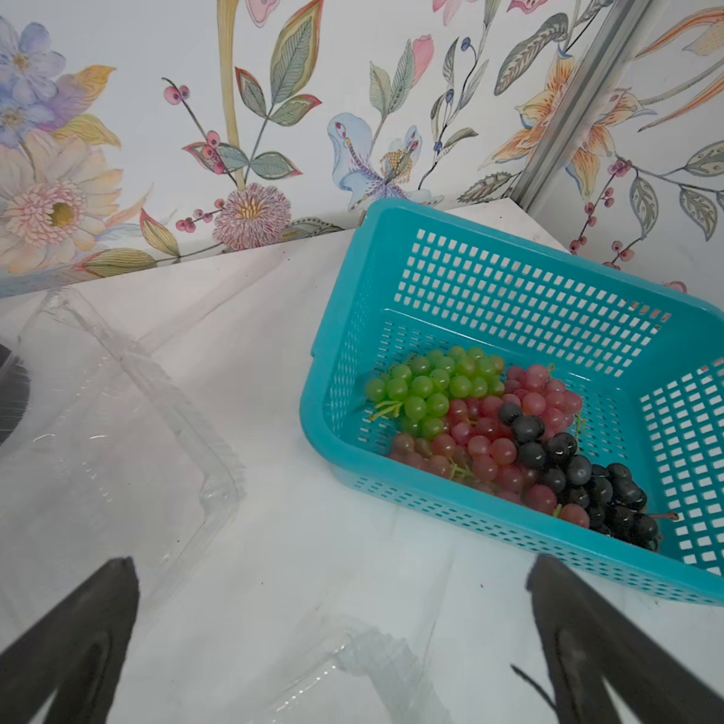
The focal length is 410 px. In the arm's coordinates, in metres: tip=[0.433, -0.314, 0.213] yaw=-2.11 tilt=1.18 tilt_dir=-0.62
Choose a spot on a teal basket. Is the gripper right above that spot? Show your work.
Teal basket: pixel (443, 282)
Going straight down, the gripper lands at: (272, 667)
Error right in the picture: about 0.135 m
Error up in the picture: about 0.290 m
Picture right, in the arm's axes = (cos(yaw), sin(yaw)) = (cos(-2.11), sin(-2.11)) = (-0.513, -0.858)
Picture up, in the arm's axes = (-sin(yaw), cos(yaw)) = (0.858, -0.513)
Move = error right * picture right + error up * picture up = 0.135 * (-0.513, -0.858) + 0.290 * (0.858, -0.513) = (0.180, -0.265) m
Target = tip + move = (0.433, -0.314) + (0.180, -0.265) = (0.613, -0.579) m
Distance to move = sqrt(0.180^2 + (-0.265)^2) = 0.320 m
Lined up (within 0.02 m)? 0.320 >= 0.02, so no
